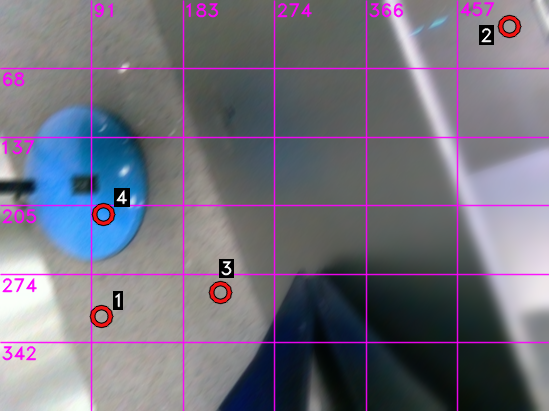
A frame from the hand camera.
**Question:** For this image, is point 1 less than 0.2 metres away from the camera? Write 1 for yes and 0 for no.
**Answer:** 0

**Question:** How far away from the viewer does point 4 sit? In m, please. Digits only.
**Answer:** 0.284

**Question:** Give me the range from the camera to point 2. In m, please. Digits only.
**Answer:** 0.182

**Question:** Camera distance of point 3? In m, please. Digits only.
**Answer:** 0.272

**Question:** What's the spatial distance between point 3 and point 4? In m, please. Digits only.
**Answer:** 0.117

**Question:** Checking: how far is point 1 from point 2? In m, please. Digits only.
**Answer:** 0.385

